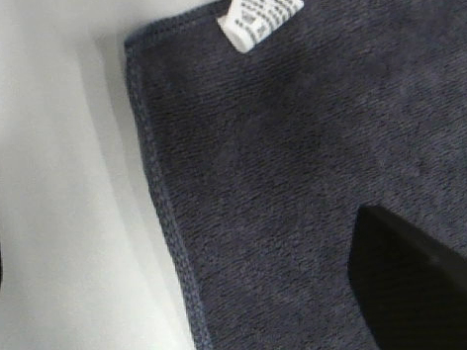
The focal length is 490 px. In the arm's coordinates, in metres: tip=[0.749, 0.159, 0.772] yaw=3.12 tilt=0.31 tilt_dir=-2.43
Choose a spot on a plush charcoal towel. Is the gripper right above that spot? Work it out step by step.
Plush charcoal towel: pixel (363, 104)
Going straight down, the gripper lands at: (143, 190)
Error right in the picture ≈ 0.081 m
Error up in the picture ≈ 0.027 m
Picture right, in the arm's axes = (cos(yaw), sin(yaw)) = (cos(3.12), sin(3.12)) = (-1.000, 0.022)
Picture up, in the arm's axes = (-sin(yaw), cos(yaw)) = (-0.022, -1.000)
Move = error right × picture right + error up × picture up = 0.081 × (-1.000, 0.022) + 0.027 × (-0.022, -1.000) = (-0.082, -0.025) m
New position = tip + move = (0.749, 0.159) + (-0.082, -0.025) = (0.667, 0.134) m
Distance to move = √((-0.082)² + (-0.025)²) = 0.086 m
Lined up (within 0.02 m)? 0.086 ≥ 0.02, so no
